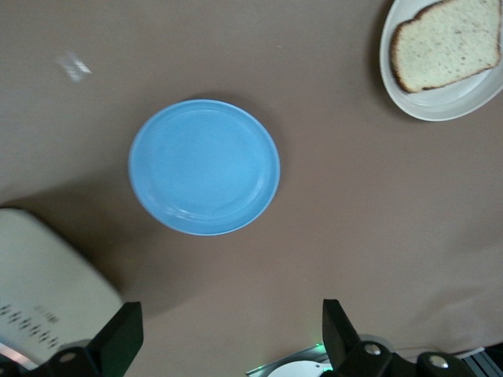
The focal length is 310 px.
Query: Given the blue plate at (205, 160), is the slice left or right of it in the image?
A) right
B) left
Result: A) right
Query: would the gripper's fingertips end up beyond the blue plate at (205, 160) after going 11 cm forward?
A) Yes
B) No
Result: B) No
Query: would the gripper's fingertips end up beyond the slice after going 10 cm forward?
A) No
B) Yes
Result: A) No
